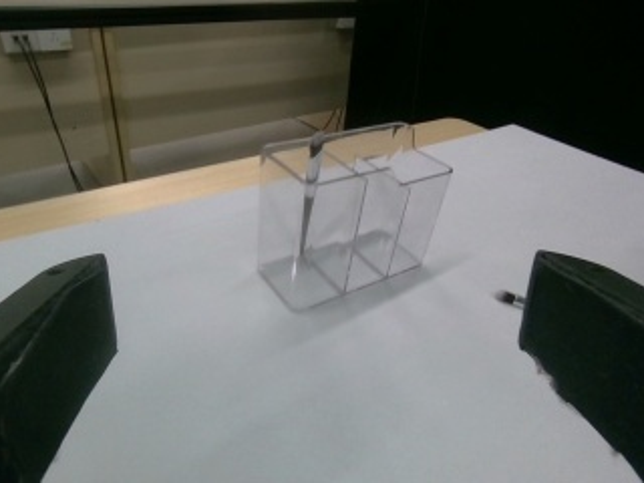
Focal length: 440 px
How wide should I open the fingers to get around the organizer located at [353, 186]? Answer in centimetres. Answer in JSON.
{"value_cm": 13}
How much distance separates the camera from the organizer located at [353, 186]? Answer in centimetres. Answer in JSON.
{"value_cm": 26}
